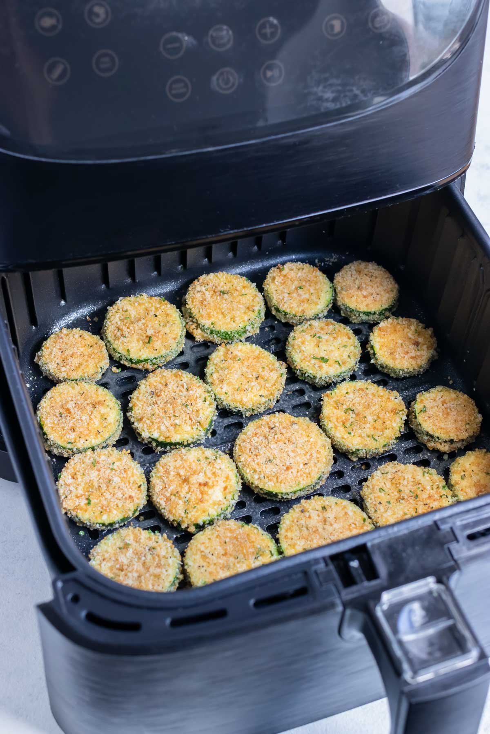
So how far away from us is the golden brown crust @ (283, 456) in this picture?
The camera is 27.0 in from the golden brown crust @ (283, 456).
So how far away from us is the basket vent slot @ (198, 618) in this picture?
The camera is 20.3 in from the basket vent slot @ (198, 618).
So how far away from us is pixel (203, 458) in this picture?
The camera is 26.9 in from pixel (203, 458).
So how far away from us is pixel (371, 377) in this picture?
The camera is 29.1 in from pixel (371, 377).
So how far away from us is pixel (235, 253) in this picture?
The camera is 30.6 in from pixel (235, 253).
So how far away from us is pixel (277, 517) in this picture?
The camera is 26.5 in from pixel (277, 517).
